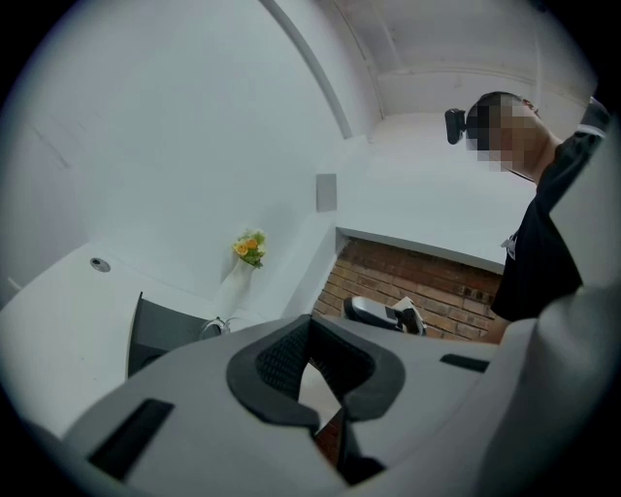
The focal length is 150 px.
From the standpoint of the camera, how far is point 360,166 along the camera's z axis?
908 mm

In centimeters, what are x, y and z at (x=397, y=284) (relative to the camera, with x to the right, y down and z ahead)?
(43.0, 18.7, 66.2)

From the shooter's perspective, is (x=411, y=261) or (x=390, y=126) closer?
(x=411, y=261)

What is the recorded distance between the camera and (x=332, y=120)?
2.698 feet

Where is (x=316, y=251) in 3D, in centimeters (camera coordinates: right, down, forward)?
(2.9, 2.3, 76.7)

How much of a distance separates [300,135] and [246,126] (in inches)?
12.17

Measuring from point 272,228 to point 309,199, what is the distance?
297mm

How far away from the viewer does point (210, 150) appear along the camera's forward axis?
0.415 meters

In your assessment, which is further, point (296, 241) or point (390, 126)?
point (390, 126)

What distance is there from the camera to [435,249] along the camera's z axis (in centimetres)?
54.1

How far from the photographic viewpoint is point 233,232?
56.2 cm

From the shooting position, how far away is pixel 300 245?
821 millimetres

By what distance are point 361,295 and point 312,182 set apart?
2.279 ft

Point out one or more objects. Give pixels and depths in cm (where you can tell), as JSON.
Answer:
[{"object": "tray", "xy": [160, 326]}, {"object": "cup", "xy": [215, 326], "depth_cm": 30.0}]

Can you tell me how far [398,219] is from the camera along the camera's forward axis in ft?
2.185

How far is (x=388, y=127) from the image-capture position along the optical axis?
1112mm

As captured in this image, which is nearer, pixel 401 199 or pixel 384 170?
pixel 401 199

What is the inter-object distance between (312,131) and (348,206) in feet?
1.643
